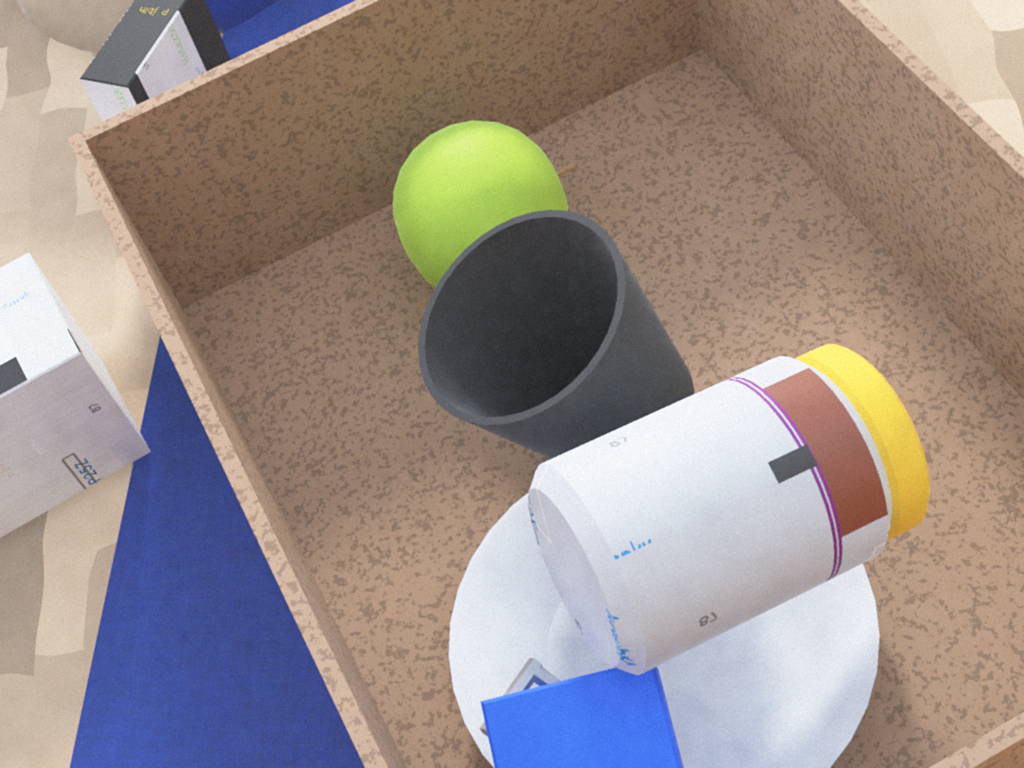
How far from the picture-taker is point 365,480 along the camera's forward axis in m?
0.644

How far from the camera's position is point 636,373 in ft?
1.758

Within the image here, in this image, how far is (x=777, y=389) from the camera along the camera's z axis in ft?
1.595

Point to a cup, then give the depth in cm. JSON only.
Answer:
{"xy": [545, 335], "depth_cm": 60.2}

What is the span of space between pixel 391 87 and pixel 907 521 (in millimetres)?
314

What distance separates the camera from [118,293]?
732 millimetres

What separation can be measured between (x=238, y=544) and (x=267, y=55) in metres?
0.207

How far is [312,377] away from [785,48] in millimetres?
256

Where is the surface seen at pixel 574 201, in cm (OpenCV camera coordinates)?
(3.0, -8.7, 71.2)

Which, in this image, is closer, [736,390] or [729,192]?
[736,390]

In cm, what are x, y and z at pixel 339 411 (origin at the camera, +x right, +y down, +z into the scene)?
(-7.7, 1.2, 66.6)

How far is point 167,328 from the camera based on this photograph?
555mm

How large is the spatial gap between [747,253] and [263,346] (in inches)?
8.89

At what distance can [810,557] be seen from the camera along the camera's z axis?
47.6 cm

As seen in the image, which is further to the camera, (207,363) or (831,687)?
(207,363)

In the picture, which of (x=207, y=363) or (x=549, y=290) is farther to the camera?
(x=207, y=363)

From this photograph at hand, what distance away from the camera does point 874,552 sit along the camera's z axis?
1.620 ft

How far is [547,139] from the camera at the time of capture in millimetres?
737
